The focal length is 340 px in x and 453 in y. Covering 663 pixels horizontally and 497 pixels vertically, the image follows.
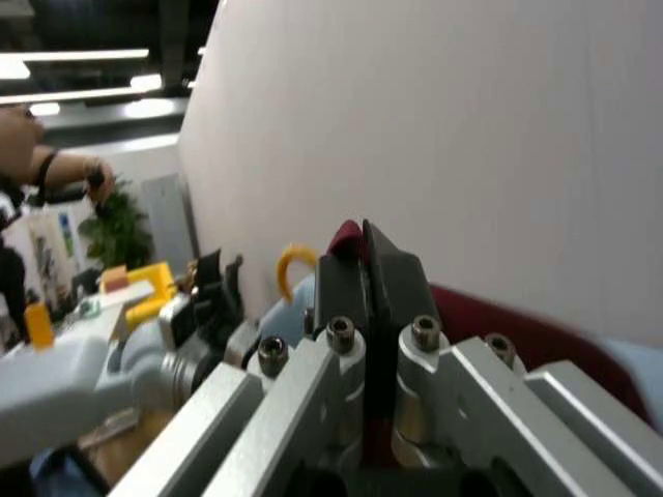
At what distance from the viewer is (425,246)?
0.91 m
